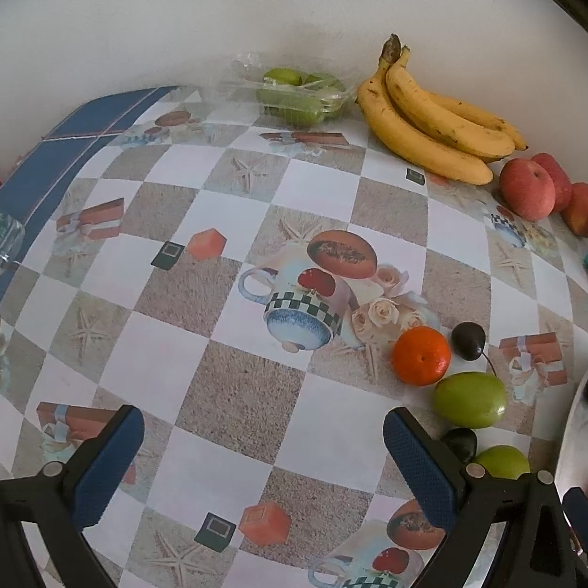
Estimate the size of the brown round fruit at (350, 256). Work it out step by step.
Real size ≈ 5.3 cm
Edge pixels: (310, 241), (376, 266)
Apparent size = √((376 - 310)² + (266 - 241)²) = 71 px
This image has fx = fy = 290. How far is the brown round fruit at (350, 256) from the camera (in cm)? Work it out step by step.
Depth = focal length · real size / apparent size = 290 · 5.3 / 71 = 21.6 cm
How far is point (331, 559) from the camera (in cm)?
13.2
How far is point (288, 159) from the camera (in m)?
0.245
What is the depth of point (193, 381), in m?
0.180
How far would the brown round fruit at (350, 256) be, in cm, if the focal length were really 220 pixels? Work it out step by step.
Depth = focal length · real size / apparent size = 220 · 5.3 / 71 = 16.4 cm
